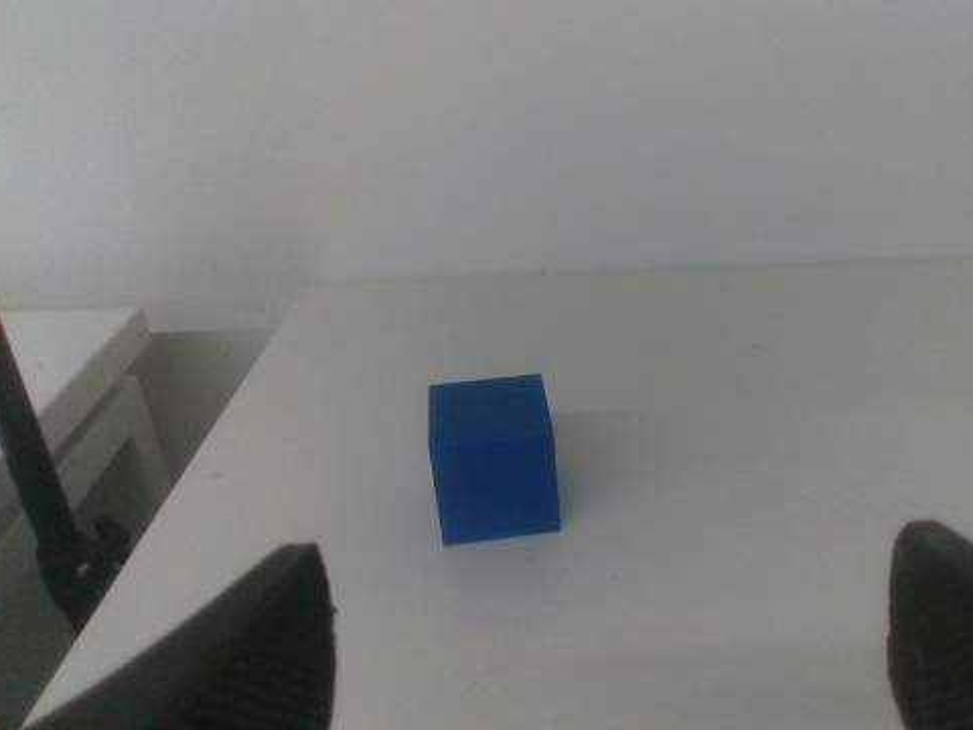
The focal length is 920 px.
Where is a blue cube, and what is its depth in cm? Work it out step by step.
Pixel: (493, 457)
Edges: (484, 381), (501, 538)
Span in the image = √((501 - 484)² + (538 - 381)²) = 158 px
Physical span ≈ 6.7 cm
Depth = focal length · physical span / span in the image = 920 · 6.7 / 158 = 39.0 cm
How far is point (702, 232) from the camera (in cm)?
62.3
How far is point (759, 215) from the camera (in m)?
0.616
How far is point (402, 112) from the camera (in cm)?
59.2
